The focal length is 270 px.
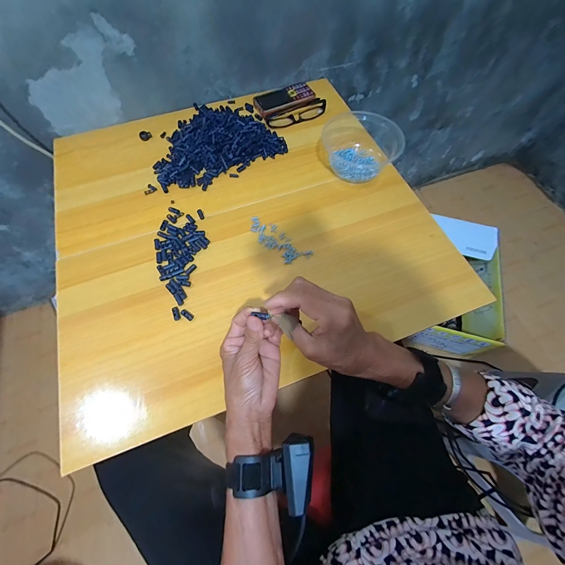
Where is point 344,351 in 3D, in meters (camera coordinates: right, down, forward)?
(0.061, 0.068, 0.264)

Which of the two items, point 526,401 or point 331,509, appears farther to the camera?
point 331,509

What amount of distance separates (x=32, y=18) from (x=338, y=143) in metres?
0.51

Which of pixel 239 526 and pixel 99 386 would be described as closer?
pixel 239 526

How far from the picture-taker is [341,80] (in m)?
0.65

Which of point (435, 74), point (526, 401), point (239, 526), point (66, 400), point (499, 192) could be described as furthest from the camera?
point (499, 192)

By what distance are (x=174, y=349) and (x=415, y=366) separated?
0.30 metres

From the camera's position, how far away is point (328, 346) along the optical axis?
0.26m

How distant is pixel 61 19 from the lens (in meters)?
0.42

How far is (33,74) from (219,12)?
1.083ft

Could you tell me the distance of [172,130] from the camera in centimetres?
54.6

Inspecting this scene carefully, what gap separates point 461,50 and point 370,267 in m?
0.69

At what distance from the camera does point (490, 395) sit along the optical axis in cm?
28.7

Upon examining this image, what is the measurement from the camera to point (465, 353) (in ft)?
2.70

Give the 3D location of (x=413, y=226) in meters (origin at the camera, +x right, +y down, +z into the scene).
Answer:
(0.214, -0.092, 0.437)

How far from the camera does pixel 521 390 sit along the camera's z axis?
0.29 m

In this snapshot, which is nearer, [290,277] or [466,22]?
[290,277]

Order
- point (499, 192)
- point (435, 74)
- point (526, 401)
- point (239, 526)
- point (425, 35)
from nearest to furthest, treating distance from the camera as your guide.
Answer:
1. point (239, 526)
2. point (526, 401)
3. point (425, 35)
4. point (435, 74)
5. point (499, 192)

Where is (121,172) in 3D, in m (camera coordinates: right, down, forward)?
(-0.300, -0.205, 0.501)

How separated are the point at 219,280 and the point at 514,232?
47.51 inches

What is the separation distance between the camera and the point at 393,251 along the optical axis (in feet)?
1.39

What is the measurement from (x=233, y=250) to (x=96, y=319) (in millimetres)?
214

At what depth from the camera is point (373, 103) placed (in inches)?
28.43
